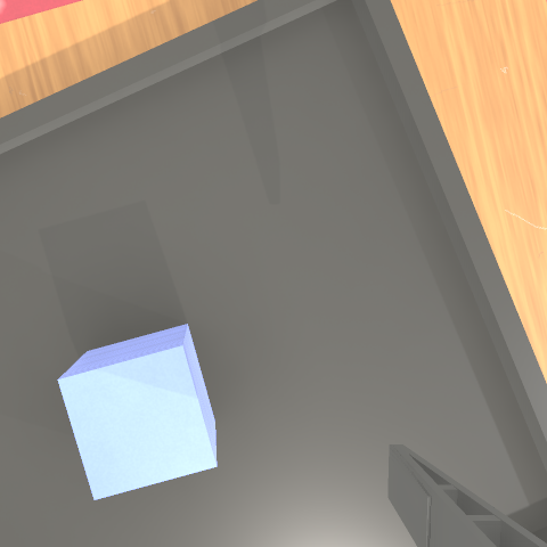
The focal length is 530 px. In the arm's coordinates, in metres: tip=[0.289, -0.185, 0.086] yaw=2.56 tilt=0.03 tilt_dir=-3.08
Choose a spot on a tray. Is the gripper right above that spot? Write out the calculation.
Tray: pixel (237, 236)
Going straight down, the gripper lands at: (186, 432)
Error right in the image ≈ 0.016 m
Error up in the image ≈ 0.055 m
Image right, in the arm's axes = (cos(yaw), sin(yaw)) = (cos(2.56), sin(2.56)) = (-0.836, 0.549)
Image up, in the arm's axes = (-sin(yaw), cos(yaw)) = (-0.549, -0.836)
Move = error right × image right + error up × image up = 0.016 × (-0.836, 0.549) + 0.055 × (-0.549, -0.836) = (-0.044, -0.037) m
Target = tip + move = (0.289, -0.185) + (-0.044, -0.037) = (0.245, -0.222) m
Distance to move = √((-0.044)² + (-0.037)²) = 0.057 m
Lined up (within 0.02 m)? 0.057 ≥ 0.02, so no
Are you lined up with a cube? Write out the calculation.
Cube: pixel (140, 411)
Going straight down, the gripper lands at: (186, 432)
Error right in the image ≈ -0.012 m
Error up in the image ≈ 0.006 m
Image right, in the arm's axes = (cos(yaw), sin(yaw)) = (cos(2.56), sin(2.56)) = (-0.836, 0.549)
Image up, in the arm's axes = (-sin(yaw), cos(yaw)) = (-0.549, -0.836)
Move = error right × image right + error up × image up = -0.012 × (-0.836, 0.549) + 0.006 × (-0.549, -0.836) = (0.007, -0.012) m
Target = tip + move = (0.289, -0.185) + (0.007, -0.012) = (0.296, -0.197) m
Distance to move = √(0.007² + (-0.012)²) = 0.014 m
Lined up (within 0.02 m)? 0.014 < 0.02, so yes
